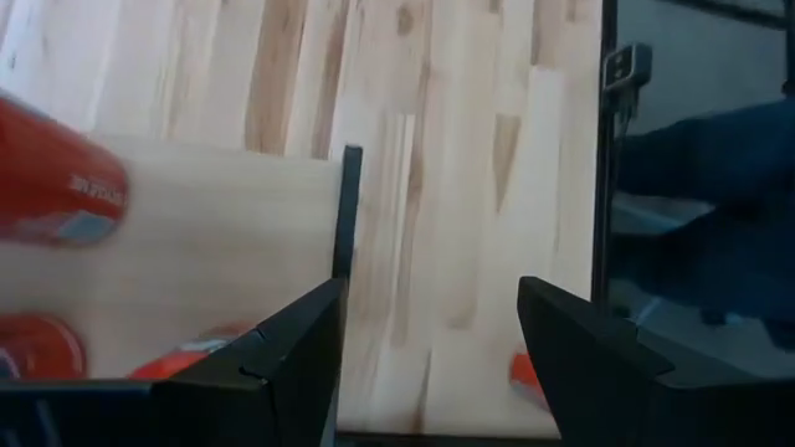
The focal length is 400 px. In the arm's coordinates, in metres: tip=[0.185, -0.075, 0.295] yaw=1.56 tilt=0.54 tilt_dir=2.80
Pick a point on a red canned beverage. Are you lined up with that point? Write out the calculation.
Red canned beverage: pixel (65, 190)
Going straight down, the gripper lands at: (352, 293)
Error right in the image ≈ -0.148 m
Error up in the image ≈ 0.047 m
Image right, in the arm's axes = (cos(yaw), sin(yaw)) = (cos(1.56), sin(1.56)) = (0.011, 1.000)
Image up, in the arm's axes = (-sin(yaw), cos(yaw)) = (-1.000, 0.011)
Move = error right × image right + error up × image up = -0.148 × (0.011, 1.000) + 0.047 × (-1.000, 0.011) = (-0.049, -0.147) m
New position = tip + move = (0.185, -0.075) + (-0.049, -0.147) = (0.136, -0.222) m
Distance to move = √((-0.049)² + (-0.147)²) = 0.155 m
Lined up (within 0.02 m)? 0.155 ≥ 0.02, so no
